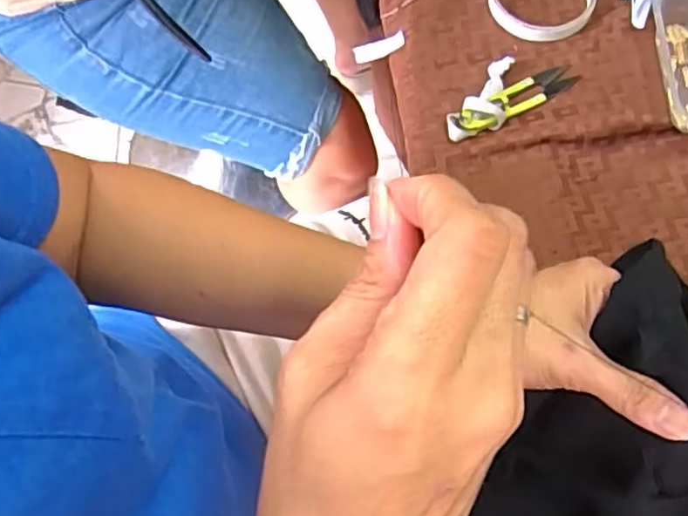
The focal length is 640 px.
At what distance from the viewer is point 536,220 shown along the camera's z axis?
438 millimetres

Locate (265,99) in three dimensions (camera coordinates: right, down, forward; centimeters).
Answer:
(-7.9, -16.8, 69.5)

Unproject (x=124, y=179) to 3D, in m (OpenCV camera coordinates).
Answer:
(-0.118, -0.044, 0.376)

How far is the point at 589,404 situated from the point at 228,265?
0.201 meters

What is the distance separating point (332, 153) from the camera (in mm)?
730

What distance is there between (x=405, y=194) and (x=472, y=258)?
0.035 m

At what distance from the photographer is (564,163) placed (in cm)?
45.5

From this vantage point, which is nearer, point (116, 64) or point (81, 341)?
point (81, 341)

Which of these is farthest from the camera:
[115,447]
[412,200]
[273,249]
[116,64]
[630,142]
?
[116,64]

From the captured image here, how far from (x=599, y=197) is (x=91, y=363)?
341 millimetres

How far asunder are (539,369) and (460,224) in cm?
15.0

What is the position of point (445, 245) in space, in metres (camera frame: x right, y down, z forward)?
(0.026, -0.003, 0.159)

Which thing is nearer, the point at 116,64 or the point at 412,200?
the point at 412,200

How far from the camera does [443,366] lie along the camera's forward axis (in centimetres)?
15.6

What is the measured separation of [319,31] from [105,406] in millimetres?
1291

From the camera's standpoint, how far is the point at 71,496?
0.260 meters

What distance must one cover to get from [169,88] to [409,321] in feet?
1.952

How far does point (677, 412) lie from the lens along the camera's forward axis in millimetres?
271

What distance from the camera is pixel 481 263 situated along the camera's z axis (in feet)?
0.518

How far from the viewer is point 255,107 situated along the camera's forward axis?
0.696 metres

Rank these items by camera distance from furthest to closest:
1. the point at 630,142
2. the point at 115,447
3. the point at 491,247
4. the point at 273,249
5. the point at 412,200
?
the point at 630,142
the point at 273,249
the point at 115,447
the point at 412,200
the point at 491,247

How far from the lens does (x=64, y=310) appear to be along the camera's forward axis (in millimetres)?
292

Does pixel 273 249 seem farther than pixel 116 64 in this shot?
No
